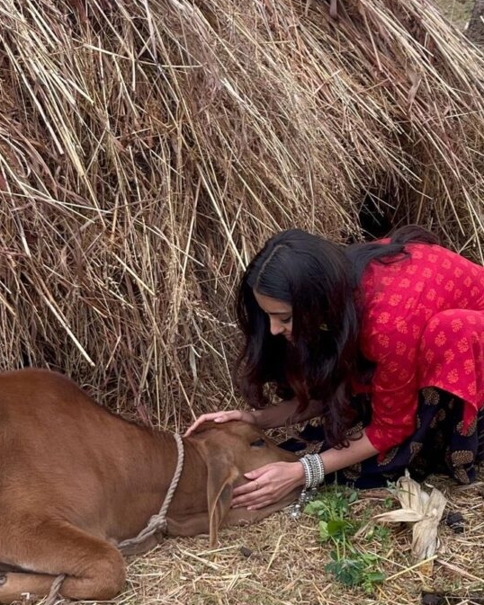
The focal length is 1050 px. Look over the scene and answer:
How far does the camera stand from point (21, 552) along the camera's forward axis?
3810mm

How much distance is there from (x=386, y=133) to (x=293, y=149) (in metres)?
0.87

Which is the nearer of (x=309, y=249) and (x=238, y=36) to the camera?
(x=309, y=249)

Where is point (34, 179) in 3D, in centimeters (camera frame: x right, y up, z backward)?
(-86, 51, -440)

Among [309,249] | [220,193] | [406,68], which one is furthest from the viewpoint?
[406,68]

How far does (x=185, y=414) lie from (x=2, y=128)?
1474 millimetres

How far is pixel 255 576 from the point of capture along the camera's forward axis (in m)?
3.91

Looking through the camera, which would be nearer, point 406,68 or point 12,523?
point 12,523

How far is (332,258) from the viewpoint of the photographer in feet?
12.6

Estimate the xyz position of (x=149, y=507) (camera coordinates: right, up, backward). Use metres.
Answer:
(-0.37, -0.83, -4.23)

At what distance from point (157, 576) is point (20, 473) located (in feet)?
2.12

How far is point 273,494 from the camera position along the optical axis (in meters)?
4.24

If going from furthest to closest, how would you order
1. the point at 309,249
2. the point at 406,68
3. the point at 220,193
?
1. the point at 406,68
2. the point at 220,193
3. the point at 309,249

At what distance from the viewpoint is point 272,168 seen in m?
4.94

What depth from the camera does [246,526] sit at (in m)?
4.27

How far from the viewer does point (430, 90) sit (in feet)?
19.0

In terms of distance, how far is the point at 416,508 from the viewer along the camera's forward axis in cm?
410

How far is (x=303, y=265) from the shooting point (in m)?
3.78

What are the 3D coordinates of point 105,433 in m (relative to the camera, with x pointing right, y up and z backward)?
(-0.55, -0.53, -4.21)

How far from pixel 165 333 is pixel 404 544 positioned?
4.46ft

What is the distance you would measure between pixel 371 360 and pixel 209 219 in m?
1.14

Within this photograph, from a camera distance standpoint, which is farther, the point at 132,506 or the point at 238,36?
the point at 238,36

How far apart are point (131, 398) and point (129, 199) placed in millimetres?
885
